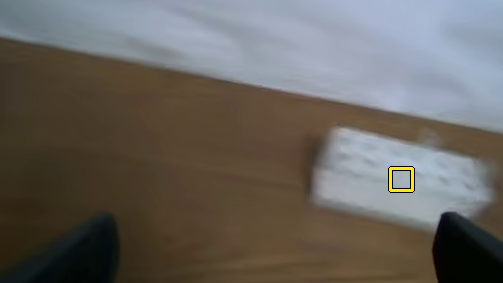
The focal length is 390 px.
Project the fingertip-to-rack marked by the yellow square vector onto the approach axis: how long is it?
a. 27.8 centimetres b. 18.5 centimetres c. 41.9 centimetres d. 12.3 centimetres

a.

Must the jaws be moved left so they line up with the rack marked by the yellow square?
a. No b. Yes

a.

